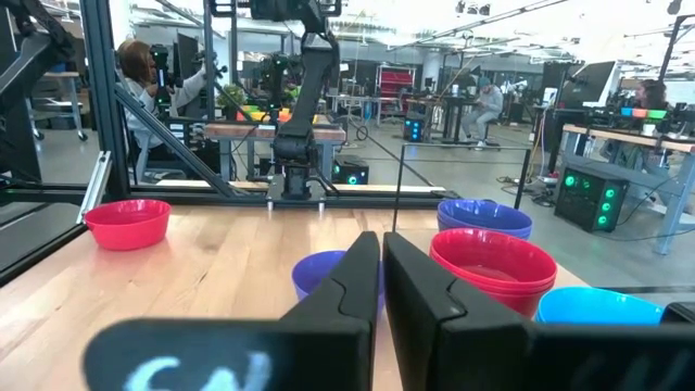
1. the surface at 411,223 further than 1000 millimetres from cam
No.
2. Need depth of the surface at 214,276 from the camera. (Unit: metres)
Its depth is about 0.537 metres.
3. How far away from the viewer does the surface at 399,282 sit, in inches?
That's 3.4 inches.
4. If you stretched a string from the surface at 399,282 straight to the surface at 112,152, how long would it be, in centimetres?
Straight line: 87.6 centimetres.
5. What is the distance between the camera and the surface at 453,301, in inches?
Somewhere near 2.6 inches.
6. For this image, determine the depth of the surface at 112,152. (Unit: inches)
The surface at 112,152 sits about 30.2 inches away.
